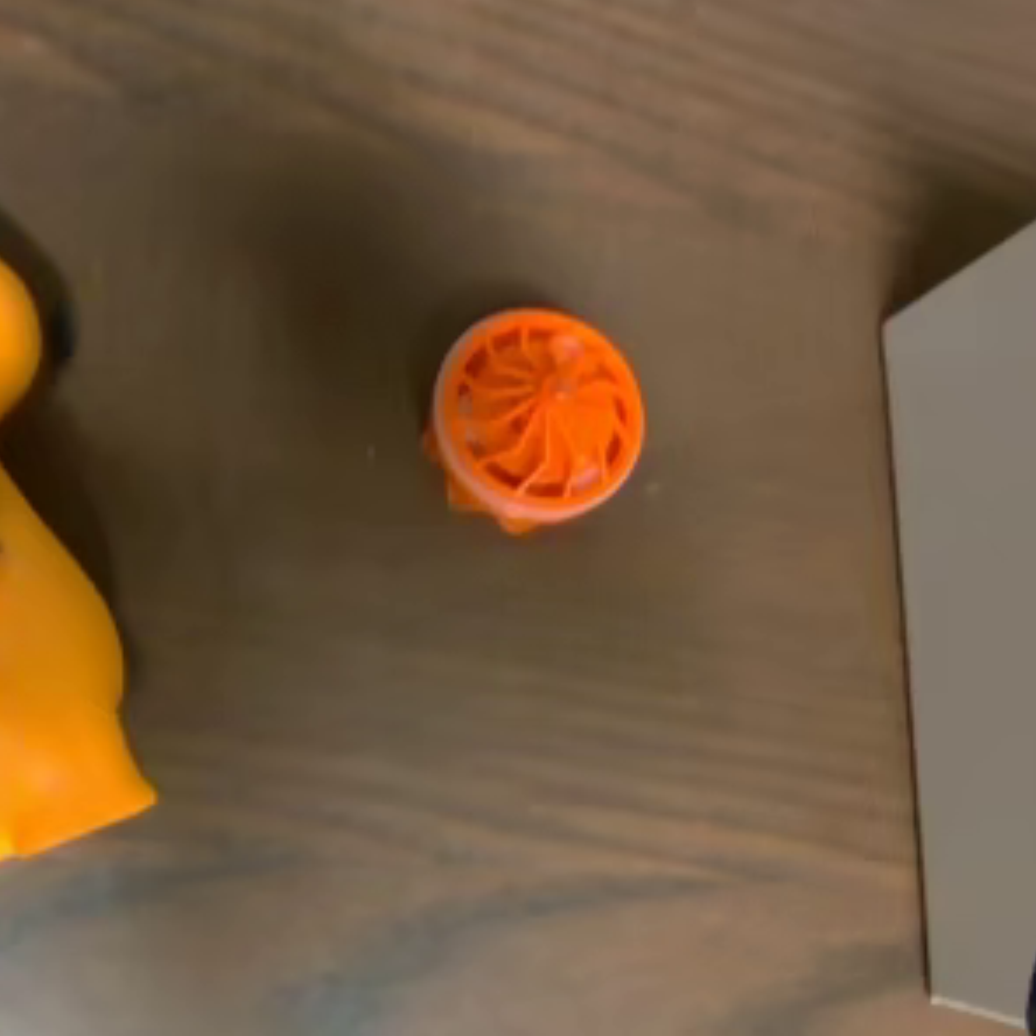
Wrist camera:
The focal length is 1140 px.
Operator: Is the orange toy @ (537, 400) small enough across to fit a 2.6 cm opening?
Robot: no
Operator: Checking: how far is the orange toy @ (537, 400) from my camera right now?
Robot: ~26.9 cm
